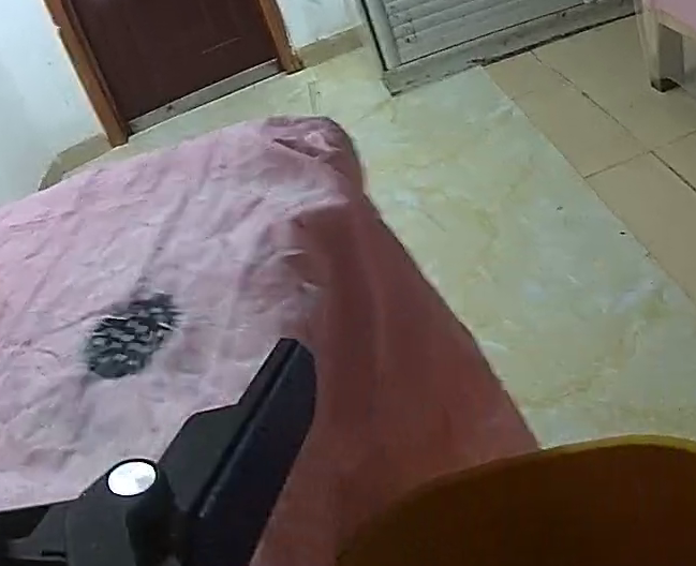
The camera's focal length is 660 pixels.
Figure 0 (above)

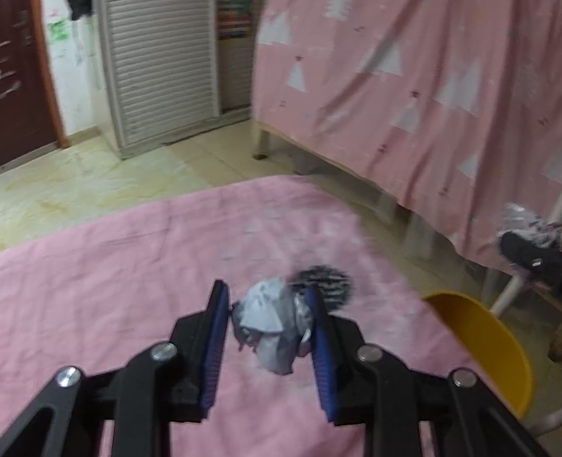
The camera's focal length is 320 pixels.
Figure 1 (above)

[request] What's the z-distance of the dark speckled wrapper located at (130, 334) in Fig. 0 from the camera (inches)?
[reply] approximately 10.9 in
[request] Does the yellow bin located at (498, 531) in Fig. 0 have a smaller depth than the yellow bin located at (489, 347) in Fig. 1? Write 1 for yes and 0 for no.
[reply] 1
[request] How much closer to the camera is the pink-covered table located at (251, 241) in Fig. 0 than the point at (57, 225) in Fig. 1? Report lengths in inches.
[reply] 42.5 in
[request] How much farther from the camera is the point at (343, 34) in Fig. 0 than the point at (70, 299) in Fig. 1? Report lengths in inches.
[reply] 92.4 in
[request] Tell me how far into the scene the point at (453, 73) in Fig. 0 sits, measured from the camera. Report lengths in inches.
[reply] approximately 82.3 in
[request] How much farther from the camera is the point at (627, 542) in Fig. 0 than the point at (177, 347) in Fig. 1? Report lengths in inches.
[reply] 9.5 in
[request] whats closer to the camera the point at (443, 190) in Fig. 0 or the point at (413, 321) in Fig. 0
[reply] the point at (413, 321) in Fig. 0
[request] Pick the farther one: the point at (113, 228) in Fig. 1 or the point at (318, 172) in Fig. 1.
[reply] the point at (318, 172) in Fig. 1
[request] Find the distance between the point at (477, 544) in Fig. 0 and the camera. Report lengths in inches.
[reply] approximately 12.6 in
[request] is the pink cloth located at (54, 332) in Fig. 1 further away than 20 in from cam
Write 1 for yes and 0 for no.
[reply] 0
